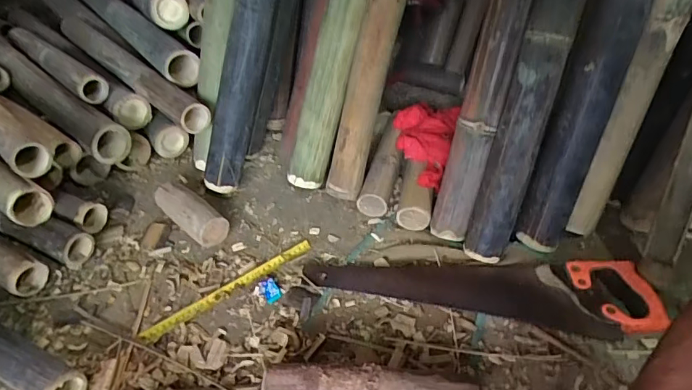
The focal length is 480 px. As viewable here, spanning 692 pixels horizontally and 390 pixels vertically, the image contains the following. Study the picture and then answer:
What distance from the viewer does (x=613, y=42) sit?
2.107 ft

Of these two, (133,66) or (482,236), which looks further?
(133,66)

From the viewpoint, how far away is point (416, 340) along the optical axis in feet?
2.166

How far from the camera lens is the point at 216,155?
0.861 m

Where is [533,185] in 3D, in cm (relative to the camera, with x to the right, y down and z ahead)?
(28.9, -1.5, 73.4)

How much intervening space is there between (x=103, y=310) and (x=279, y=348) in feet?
0.935

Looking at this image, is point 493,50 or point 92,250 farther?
point 92,250

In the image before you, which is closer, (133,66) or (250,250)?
(250,250)

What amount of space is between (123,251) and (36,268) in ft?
0.409

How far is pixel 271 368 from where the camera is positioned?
1.845ft

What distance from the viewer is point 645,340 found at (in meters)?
0.640

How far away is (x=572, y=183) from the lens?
70.3 cm

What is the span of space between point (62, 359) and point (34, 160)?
27.6cm

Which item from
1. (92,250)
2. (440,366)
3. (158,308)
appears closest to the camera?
(440,366)

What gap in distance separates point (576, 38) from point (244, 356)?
0.618m

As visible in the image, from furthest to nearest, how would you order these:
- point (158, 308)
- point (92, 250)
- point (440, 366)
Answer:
1. point (92, 250)
2. point (158, 308)
3. point (440, 366)

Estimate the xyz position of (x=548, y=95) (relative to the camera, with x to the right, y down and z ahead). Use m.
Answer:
(0.281, -0.138, 0.660)

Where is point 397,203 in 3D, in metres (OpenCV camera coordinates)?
(0.093, 0.016, 0.866)

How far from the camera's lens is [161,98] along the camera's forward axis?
2.779ft

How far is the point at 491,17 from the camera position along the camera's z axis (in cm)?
65.4

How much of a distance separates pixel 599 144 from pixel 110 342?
75.2cm

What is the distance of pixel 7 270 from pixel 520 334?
0.751 meters

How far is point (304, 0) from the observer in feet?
3.025
